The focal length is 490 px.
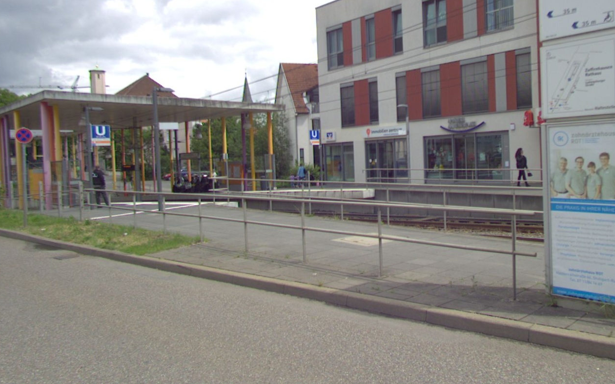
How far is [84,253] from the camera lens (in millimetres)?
10046

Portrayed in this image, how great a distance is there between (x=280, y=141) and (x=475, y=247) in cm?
4503

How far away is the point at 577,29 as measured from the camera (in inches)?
169

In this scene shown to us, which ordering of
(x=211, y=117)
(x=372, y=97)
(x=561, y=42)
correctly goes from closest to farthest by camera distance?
1. (x=561, y=42)
2. (x=372, y=97)
3. (x=211, y=117)

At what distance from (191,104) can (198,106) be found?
0.40 meters

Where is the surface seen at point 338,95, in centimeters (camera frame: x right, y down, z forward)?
(222, -645, 3299)

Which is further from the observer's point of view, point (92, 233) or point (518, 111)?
point (518, 111)

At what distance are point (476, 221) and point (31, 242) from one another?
43.1ft

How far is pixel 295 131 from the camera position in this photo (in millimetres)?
51072

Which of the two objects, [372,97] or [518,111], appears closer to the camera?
[518,111]

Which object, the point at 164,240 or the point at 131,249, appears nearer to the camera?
the point at 131,249

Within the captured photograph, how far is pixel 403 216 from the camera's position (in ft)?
68.2

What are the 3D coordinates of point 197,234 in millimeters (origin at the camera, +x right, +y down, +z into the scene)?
(-2436, 914, 11173)

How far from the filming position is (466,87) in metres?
25.5

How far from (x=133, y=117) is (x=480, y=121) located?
21.6 metres

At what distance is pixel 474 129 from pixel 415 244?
18.5 m

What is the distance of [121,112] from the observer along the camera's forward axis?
91.6 ft

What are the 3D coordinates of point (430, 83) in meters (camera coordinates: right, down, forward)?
(7.09, -6.06, 27.19)

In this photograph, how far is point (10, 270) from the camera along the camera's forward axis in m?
8.88

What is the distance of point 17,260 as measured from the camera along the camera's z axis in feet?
33.1

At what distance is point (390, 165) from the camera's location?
1347 inches

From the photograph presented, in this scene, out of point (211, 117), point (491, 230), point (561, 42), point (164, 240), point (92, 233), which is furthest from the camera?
point (211, 117)

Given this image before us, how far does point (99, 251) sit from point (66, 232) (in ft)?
12.9
